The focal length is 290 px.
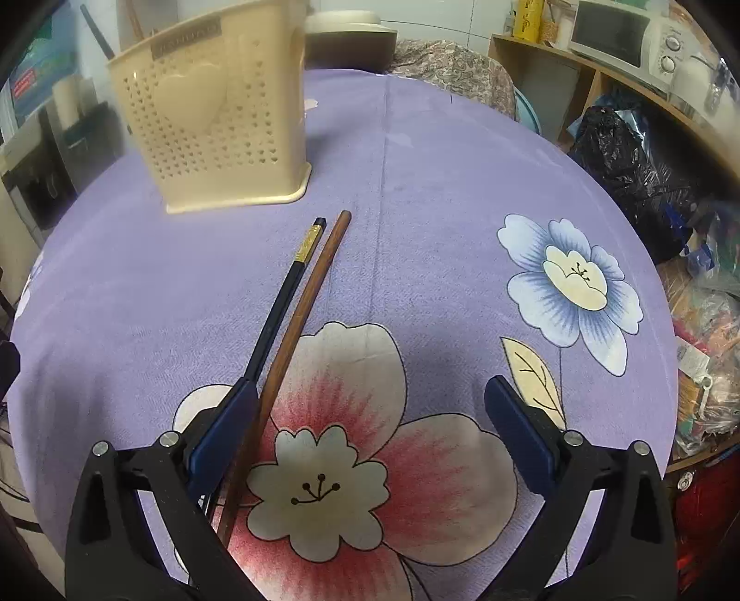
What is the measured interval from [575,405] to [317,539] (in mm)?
145

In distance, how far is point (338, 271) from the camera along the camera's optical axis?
165mm

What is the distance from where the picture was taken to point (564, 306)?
0.511 ft

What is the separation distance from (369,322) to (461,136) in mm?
271

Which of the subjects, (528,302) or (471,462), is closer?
(471,462)

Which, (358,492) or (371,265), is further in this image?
(371,265)

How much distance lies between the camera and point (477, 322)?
14.8 centimetres

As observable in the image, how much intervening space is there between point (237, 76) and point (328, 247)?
0.124 meters

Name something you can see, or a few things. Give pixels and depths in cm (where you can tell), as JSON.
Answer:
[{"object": "cream perforated utensil holder", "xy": [218, 125], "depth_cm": 14.2}, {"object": "dark bag", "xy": [634, 171]}, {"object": "gold band", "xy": [307, 244]}]

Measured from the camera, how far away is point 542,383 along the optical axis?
0.127 metres

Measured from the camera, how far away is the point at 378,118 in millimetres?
306

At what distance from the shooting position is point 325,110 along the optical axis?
323 millimetres

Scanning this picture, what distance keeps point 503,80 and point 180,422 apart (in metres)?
0.927

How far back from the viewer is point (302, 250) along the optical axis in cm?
16.5

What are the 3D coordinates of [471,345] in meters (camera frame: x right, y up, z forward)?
(0.052, -0.024, 0.140)

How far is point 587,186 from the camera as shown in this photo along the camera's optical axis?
0.253 m

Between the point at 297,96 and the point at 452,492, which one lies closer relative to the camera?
the point at 452,492

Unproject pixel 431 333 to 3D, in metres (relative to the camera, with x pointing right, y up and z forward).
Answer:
(0.031, -0.018, 0.144)
